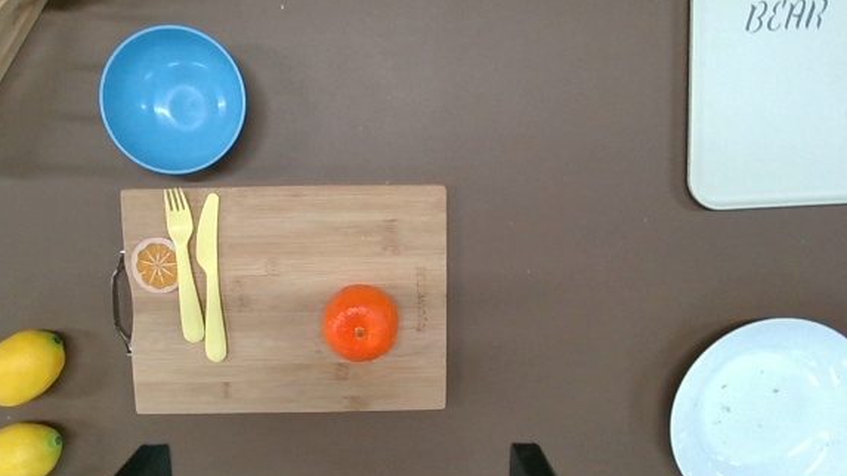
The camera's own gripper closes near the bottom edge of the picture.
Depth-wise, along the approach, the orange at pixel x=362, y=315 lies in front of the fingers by 36.9 cm.
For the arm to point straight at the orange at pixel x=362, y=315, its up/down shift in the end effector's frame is 4.1 cm down.
